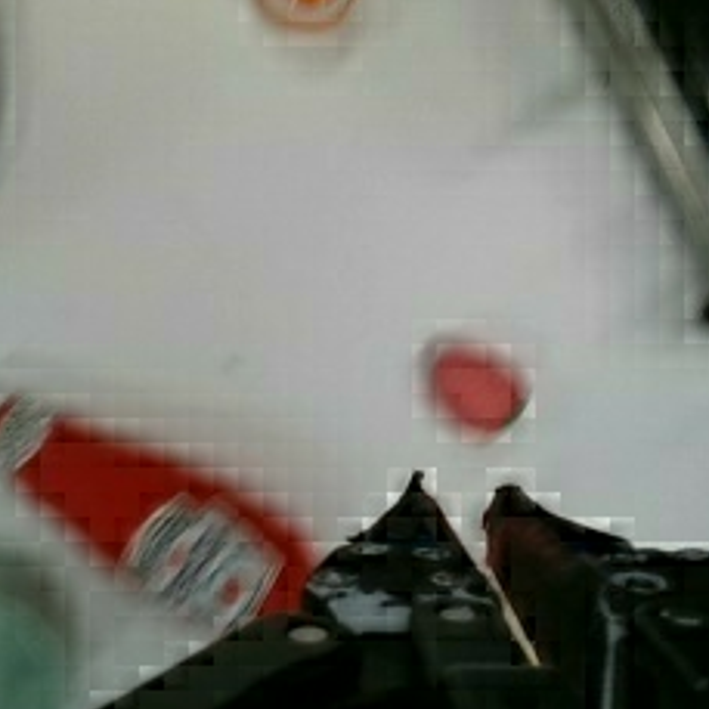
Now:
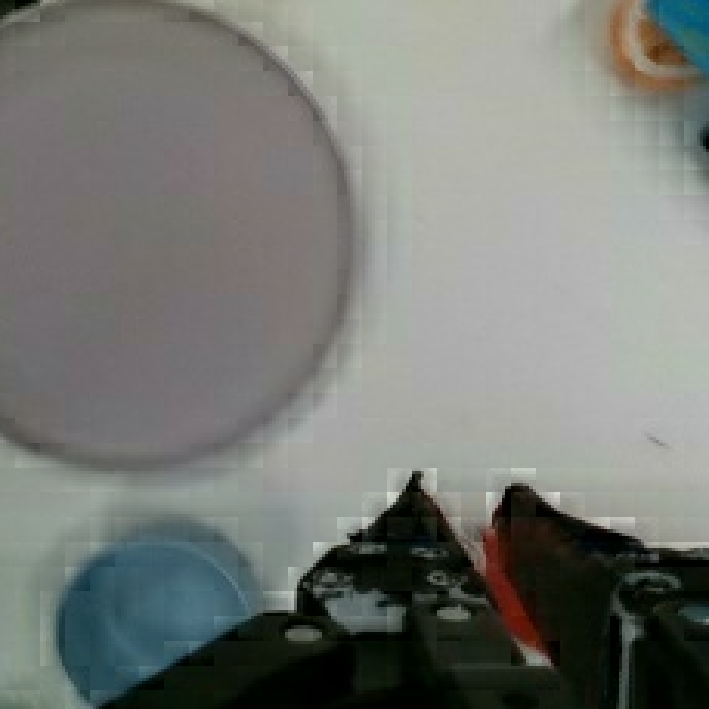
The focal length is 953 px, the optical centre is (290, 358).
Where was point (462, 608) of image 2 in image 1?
on the gripper
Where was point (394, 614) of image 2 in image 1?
on the gripper
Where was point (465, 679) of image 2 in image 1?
on the gripper
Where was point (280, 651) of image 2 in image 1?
on the gripper
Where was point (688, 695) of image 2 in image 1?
on the gripper
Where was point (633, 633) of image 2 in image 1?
on the gripper
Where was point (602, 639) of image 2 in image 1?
on the gripper
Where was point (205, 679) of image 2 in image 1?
on the gripper
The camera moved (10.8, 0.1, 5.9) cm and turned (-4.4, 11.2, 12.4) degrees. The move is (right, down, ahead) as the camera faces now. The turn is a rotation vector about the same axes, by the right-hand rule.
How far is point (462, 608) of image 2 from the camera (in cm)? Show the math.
Same point in image 1: it moves with the camera, so can't triangulate
Estimated depth ~ 11.5 cm
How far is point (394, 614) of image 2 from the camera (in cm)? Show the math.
Same point in image 1: it moves with the camera, so can't triangulate
Estimated depth ~ 11.5 cm
